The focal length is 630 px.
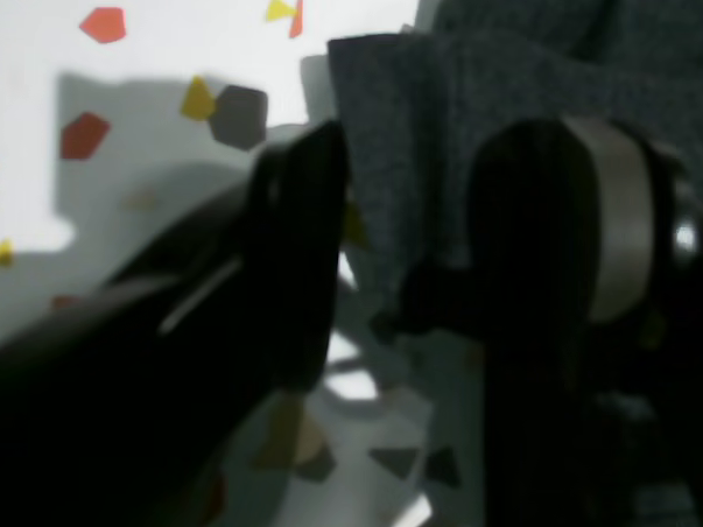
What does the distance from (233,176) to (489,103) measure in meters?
0.057

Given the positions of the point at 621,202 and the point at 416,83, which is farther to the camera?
the point at 416,83

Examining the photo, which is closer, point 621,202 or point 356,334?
point 621,202

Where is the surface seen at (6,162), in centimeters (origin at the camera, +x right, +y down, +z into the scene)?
(-7.0, -2.2, 14.4)

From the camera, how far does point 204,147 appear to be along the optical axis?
5.60 inches

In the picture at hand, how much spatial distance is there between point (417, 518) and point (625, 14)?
0.115 meters

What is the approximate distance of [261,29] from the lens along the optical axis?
14.3 centimetres

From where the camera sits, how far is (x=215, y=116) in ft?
0.467

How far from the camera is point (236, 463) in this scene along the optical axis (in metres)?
0.139

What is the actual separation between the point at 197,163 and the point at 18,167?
0.118 feet

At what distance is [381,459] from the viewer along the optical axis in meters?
0.137

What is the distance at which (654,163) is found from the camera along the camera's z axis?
0.080 m

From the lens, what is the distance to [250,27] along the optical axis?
0.143 metres

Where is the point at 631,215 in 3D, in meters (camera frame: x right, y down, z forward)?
(0.036, -0.006, 0.077)

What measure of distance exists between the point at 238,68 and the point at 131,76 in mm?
22

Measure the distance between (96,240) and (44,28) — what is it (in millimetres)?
47

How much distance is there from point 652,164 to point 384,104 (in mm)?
54

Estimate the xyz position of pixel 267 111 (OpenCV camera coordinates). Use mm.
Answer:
(-18, -33, 142)

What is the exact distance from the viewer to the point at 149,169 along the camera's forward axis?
143 mm

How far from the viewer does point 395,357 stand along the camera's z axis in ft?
0.451

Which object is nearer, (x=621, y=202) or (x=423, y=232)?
(x=621, y=202)
